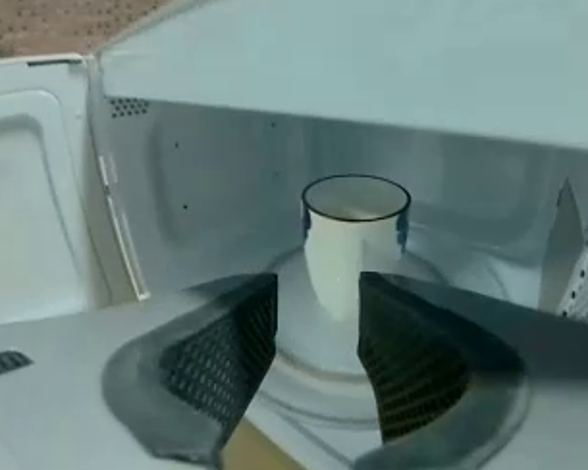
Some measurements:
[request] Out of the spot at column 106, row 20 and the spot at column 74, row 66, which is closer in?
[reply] spot at column 74, row 66
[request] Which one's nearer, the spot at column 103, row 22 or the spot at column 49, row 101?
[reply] spot at column 49, row 101
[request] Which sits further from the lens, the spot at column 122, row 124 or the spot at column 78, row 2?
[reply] spot at column 78, row 2
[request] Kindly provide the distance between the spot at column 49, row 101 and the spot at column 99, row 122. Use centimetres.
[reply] 4.1
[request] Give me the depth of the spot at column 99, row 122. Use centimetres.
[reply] 19.4
